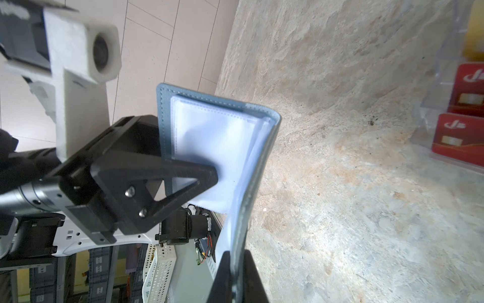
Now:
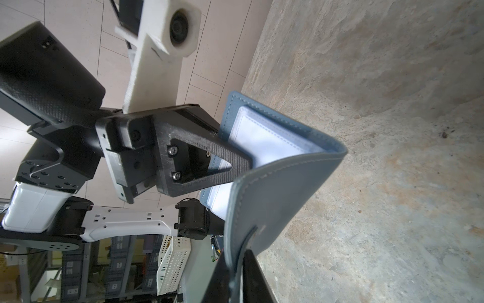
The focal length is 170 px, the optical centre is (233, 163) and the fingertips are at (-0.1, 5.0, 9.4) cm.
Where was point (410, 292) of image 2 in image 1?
[359, 254]
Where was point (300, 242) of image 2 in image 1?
[274, 230]
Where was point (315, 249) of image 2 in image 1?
[287, 234]
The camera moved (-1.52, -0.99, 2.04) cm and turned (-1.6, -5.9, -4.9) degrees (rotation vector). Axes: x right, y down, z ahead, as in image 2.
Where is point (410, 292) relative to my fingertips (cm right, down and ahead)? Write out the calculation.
Match in image 1: (359, 254)
Lens distortion: small
With the camera's turn undone = (359, 254) rotated by (1.6, 5.9, 4.9) degrees = (377, 267)
Shift in x = 377 - 410 = -33 px
Pixels from centre = 377 - 233 = 144 px
Depth = (focal length * move right - pixels from centre * move ahead) / shift = (170 * (-1.52) - 144 * 2.04) / (-33) = (-258.4 - 293.76) / (-33) = -552.16 / (-33) = 16.7 cm
Right of the camera: about 17.6 cm
Down from the camera: about 11.9 cm
Offset = (right, down, depth) - fingertips = (17.6, 11.9, 16.7) - (-0.1, 5.0, 9.4) = (17.7, 6.9, 7.3) cm
Would the fingertips close on that exact spot? no
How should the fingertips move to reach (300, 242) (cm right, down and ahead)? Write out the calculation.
Match in image 1: (274, 230)
Lens distortion: small
With the camera's turn undone = (274, 230) rotated by (1.6, 5.9, 4.9) degrees = (287, 230)
Shift in x = 287 - 300 = -13 px
Pixels from centre = 287 - 233 = 54 px
Depth = (focal length * move right - pixels from centre * move ahead) / shift = (170 * (-1.52) - 54 * 2.04) / (-13) = (-258.4 - 110.16) / (-13) = -368.56 / (-13) = 28.4 cm
Right of the camera: about 11.1 cm
Down from the camera: about 12.3 cm
Offset = (right, down, depth) - fingertips = (11.1, 12.3, 28.4) - (-0.1, 5.0, 9.4) = (11.2, 7.3, 19.0) cm
Would the fingertips close on that exact spot? no
